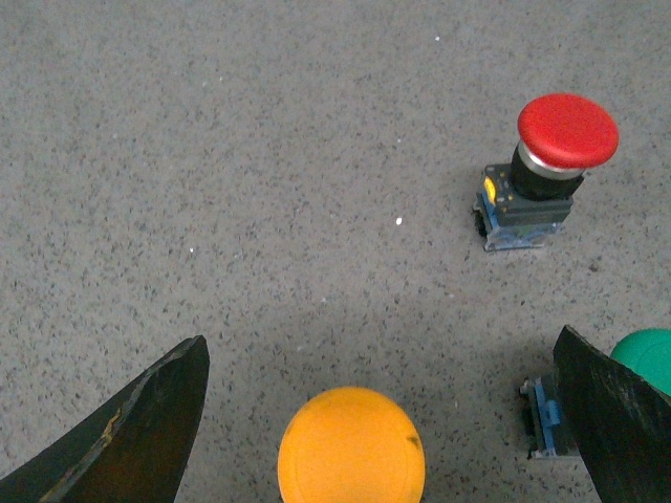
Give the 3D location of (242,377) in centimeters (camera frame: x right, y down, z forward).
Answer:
(-4.2, 5.5, 19.1)

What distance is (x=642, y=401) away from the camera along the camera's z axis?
2.95 inches

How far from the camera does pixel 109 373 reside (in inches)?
7.57

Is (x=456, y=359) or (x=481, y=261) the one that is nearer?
(x=456, y=359)

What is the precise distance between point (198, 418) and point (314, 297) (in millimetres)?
119

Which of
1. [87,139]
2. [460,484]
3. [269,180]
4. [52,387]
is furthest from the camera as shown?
[87,139]

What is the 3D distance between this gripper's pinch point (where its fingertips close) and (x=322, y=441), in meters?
0.03

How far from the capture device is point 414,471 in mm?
103

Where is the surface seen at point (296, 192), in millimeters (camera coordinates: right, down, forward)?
(-23, -38, 244)

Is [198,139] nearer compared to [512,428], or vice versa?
[512,428]

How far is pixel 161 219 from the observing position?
0.774 feet

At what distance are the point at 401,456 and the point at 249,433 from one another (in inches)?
3.78

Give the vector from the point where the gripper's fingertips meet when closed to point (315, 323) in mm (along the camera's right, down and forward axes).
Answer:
(-19, 11, 102)

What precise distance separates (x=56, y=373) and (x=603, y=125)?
260 millimetres

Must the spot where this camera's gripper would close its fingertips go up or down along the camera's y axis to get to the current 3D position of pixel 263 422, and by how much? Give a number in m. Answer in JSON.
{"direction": "down", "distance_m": 0.050}

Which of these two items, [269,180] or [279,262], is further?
[269,180]

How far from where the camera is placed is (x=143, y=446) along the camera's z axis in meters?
0.07

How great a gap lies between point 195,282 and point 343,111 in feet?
0.49

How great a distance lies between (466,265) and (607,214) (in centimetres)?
9.1

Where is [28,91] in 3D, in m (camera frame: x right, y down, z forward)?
(-0.218, -0.118, 0.295)

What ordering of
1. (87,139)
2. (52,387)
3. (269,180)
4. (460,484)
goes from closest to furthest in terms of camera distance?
(460,484)
(52,387)
(269,180)
(87,139)

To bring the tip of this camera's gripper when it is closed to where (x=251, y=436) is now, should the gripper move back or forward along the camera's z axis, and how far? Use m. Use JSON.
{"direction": "forward", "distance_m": 0.076}

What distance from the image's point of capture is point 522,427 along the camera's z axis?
17.9cm

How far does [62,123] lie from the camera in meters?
0.28

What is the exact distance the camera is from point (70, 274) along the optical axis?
21.9cm

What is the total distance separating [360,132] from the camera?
26.9 cm

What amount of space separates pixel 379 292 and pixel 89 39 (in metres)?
0.31
